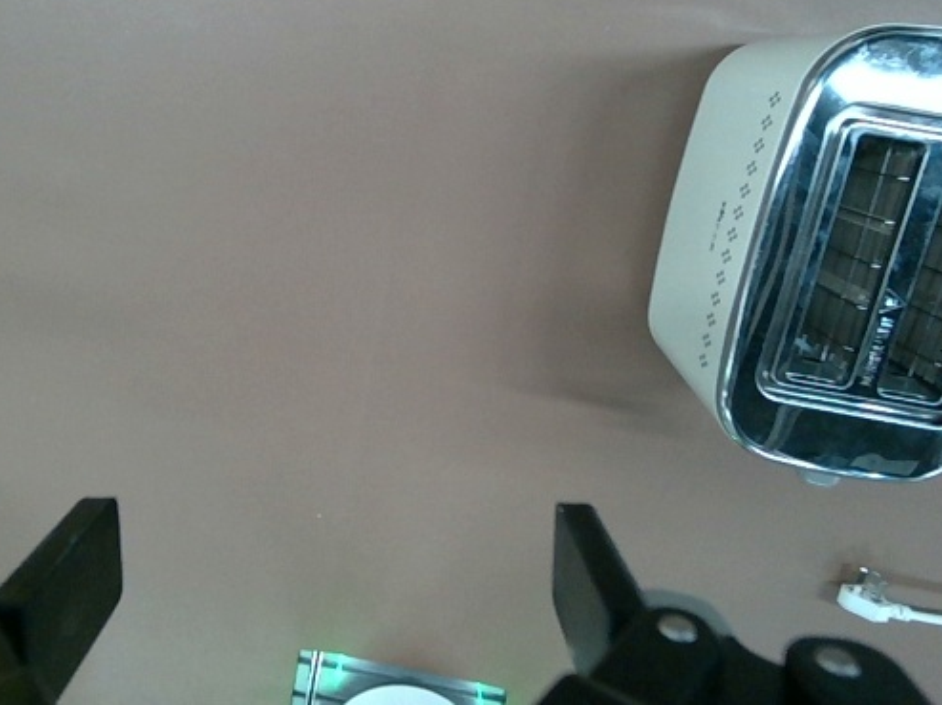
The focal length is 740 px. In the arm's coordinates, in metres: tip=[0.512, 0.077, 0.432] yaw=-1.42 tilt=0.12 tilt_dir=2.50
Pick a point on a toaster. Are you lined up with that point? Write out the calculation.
Toaster: pixel (822, 308)
Where the gripper would land: (419, 215)
Error right in the picture ≈ 0.242 m
Error up in the picture ≈ -0.032 m
Picture right, in the arm's axes = (cos(yaw), sin(yaw)) = (cos(-1.42), sin(-1.42)) = (0.150, -0.989)
Picture up, in the arm's axes = (-sin(yaw), cos(yaw)) = (0.989, 0.150)
Move = error right · picture right + error up · picture up = 0.242 · (0.150, -0.989) + (-0.032) · (0.989, 0.150) = (0.005, -0.244) m
New position = tip + move = (0.512, 0.077) + (0.005, -0.244) = (0.517, -0.167) m
Length of the move = √(0.005² + (-0.244)²) = 0.244 m
Lined up (within 0.02 m)? 0.244 ≥ 0.02, so no
